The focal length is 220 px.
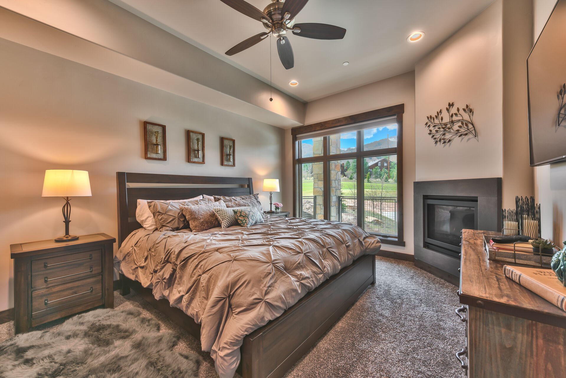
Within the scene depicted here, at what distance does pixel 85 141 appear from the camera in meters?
2.51

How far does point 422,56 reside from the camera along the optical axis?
3160 mm

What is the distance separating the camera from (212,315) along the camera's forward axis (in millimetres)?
1286

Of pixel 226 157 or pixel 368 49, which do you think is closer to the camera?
pixel 368 49

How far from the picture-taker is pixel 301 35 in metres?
2.08

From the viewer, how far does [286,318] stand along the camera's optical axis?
1.40m

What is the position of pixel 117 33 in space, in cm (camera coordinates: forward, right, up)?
(217, -160, 150)

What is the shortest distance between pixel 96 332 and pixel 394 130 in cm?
456

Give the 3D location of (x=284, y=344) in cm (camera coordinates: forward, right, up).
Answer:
(141, 1, -97)

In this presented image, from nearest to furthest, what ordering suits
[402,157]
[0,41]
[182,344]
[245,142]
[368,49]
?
[182,344] < [0,41] < [368,49] < [402,157] < [245,142]

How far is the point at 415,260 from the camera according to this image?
3414mm

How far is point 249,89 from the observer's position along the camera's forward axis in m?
3.56

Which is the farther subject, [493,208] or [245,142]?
[245,142]

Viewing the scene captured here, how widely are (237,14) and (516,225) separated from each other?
120 inches

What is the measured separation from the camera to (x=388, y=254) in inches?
154

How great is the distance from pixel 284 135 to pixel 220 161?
1963 mm

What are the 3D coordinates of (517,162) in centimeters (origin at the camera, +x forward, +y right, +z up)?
(221, 232, 26)

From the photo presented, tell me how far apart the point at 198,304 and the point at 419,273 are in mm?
3003

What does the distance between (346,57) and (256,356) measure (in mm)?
3503

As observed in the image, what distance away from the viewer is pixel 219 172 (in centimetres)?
390

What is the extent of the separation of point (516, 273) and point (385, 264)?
2999mm

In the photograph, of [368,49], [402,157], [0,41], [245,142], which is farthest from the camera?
[245,142]

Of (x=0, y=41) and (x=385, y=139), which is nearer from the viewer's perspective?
(x=0, y=41)
